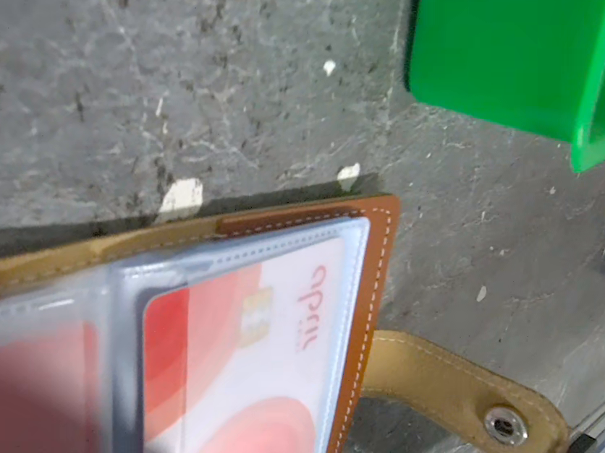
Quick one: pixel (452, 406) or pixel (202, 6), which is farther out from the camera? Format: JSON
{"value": "pixel (452, 406)"}
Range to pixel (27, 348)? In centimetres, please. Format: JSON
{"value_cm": 6.3}
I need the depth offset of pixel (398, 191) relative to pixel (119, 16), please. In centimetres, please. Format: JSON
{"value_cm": 7.7}
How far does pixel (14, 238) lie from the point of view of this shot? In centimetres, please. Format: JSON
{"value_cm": 6.7}
